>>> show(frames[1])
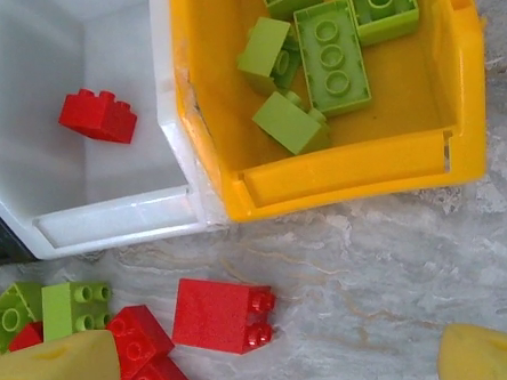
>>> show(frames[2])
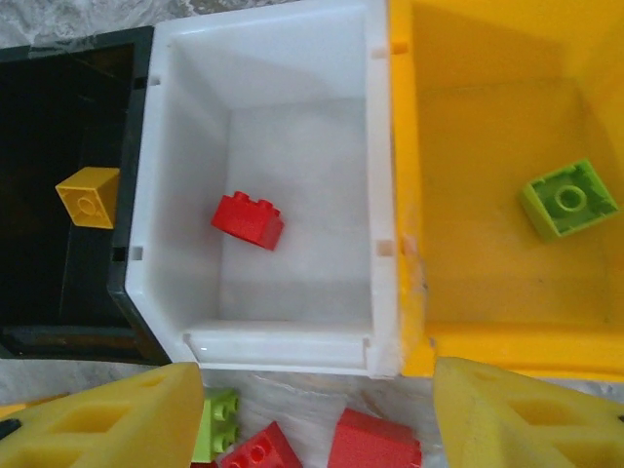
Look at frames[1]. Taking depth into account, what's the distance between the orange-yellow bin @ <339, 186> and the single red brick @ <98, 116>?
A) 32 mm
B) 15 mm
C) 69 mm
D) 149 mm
D)
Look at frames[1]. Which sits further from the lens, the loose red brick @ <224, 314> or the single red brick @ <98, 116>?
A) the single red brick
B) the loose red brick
A)
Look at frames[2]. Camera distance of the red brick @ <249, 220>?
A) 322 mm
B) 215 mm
B)
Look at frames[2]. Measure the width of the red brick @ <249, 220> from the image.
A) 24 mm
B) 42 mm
A)
